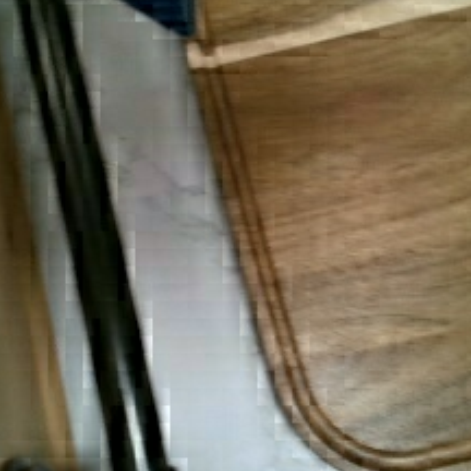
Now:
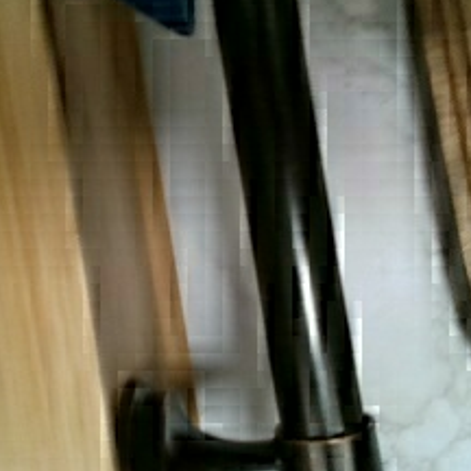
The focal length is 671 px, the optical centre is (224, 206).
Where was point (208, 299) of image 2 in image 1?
[87, 407]
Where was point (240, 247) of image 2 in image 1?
hidden
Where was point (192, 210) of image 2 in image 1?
[72, 338]
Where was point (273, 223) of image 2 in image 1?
[97, 336]
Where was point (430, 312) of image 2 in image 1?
[254, 401]
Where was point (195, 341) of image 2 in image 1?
[77, 442]
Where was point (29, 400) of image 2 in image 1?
out of view
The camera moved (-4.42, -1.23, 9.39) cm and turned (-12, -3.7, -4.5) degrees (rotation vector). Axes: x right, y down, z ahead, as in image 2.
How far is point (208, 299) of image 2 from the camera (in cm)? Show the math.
Same point in image 1: (87, 407)
Lens distortion: small
Corrected for the turn = (87, 407) rotated by (12, 3.7, 4.5) degrees = (127, 251)
Disparity in x = 127 − 208 = -81 px
Pixels from centre = 127 − 224 = -97 px
Depth = (focal length × move right − pixels from centre × move ahead) ÷ disparity = (671 × (-4.42) − (-97) × 9.39) ÷ (-81) = (-2965.82 − (-910.83)) ÷ (-81) = -2054.99 ÷ (-81) = 25.4 cm
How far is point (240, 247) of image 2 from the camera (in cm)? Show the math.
Same point in image 1: hidden, so can't triangulate
Depth ≈ 25.5 cm
